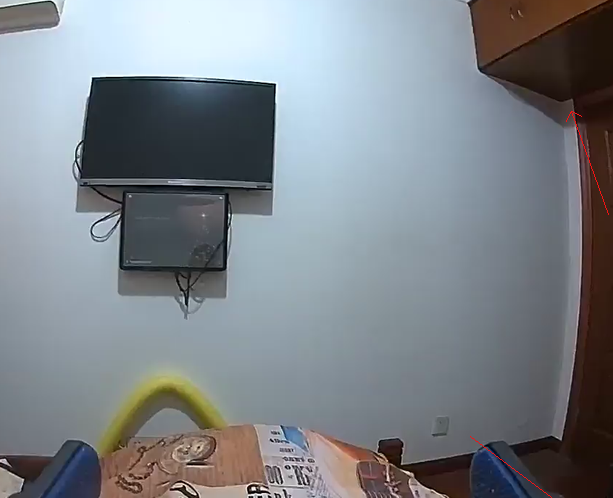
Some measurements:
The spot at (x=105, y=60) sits 1.58 m from the camera.
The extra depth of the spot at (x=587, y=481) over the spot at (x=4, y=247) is 0.24 m.
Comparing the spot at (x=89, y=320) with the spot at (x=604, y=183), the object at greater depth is the spot at (x=604, y=183).
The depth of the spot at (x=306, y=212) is 1.78 m.
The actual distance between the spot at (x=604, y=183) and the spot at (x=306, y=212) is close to 1.61 m.
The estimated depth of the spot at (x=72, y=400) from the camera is 1.48 m.
